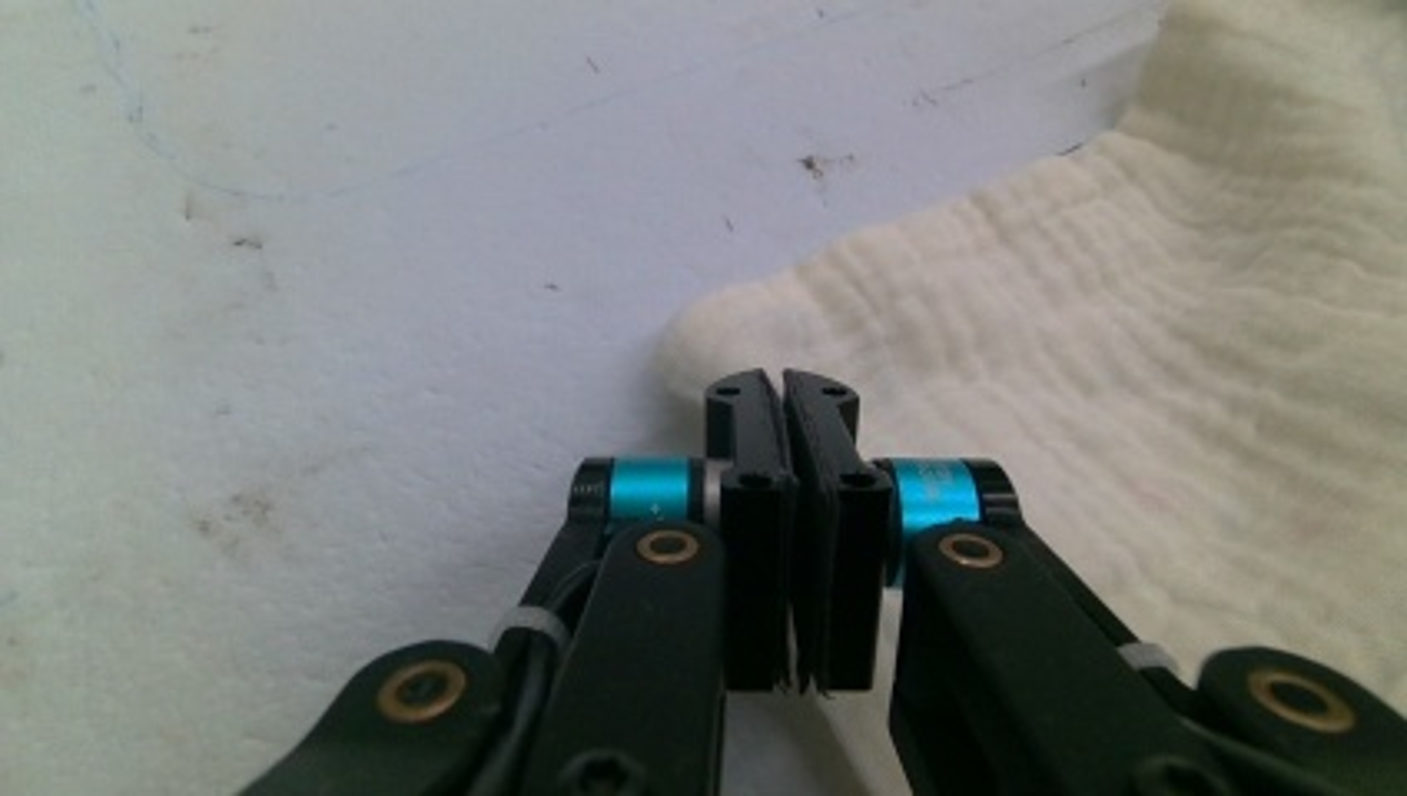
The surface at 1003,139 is 0.000 m above the work surface.
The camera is 0.112 m above the work surface.
